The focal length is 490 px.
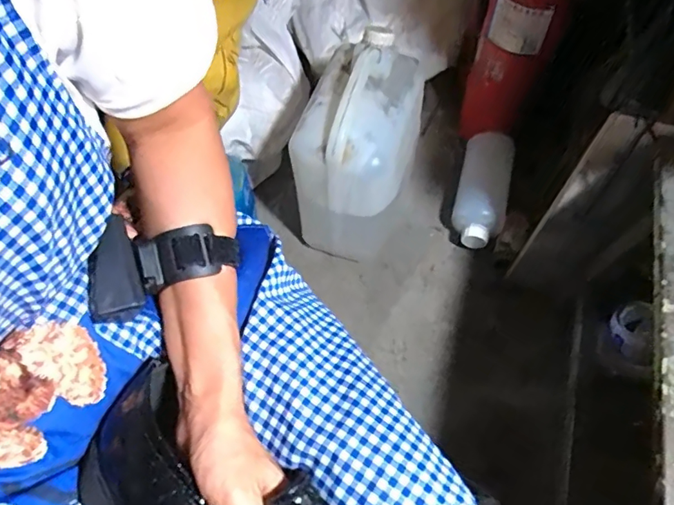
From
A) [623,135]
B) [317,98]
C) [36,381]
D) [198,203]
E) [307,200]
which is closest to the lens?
[36,381]

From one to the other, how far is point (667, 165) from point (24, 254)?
0.571m

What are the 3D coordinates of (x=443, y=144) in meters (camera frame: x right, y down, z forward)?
(0.210, -0.212, 0.966)

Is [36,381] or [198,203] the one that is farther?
[198,203]

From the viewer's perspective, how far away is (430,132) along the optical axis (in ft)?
3.277

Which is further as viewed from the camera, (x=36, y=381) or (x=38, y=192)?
(x=36, y=381)

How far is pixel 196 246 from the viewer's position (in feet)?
1.086

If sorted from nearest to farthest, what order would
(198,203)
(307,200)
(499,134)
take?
(198,203) → (307,200) → (499,134)

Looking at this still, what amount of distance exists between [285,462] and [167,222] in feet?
0.590

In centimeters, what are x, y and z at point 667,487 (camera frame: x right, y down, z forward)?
(24.9, 17.8, 37.1)

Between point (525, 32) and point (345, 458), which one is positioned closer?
point (345, 458)

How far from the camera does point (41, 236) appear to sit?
0.244 m

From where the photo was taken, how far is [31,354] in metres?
0.299

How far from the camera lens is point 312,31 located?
38.57 inches

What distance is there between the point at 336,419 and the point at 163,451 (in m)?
0.108

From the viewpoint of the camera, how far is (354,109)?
68.1 centimetres

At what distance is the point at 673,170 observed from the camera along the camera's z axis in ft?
1.651

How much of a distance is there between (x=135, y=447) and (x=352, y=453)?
137 millimetres

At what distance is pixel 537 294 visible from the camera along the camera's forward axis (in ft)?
2.560

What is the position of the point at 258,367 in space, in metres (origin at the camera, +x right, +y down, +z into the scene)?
(-0.055, 0.080, 0.344)

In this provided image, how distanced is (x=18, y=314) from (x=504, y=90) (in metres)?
0.805

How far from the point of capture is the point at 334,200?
724 millimetres

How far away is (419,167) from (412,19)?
312mm
